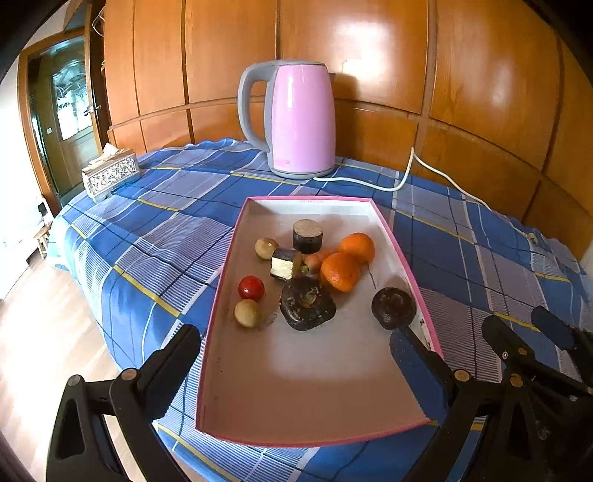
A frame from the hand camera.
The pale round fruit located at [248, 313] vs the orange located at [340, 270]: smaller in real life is the pale round fruit.
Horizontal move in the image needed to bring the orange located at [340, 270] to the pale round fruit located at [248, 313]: left.
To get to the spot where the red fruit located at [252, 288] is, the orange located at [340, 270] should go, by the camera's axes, 0.083 metres left, 0.017 metres down and 0.001 metres forward.
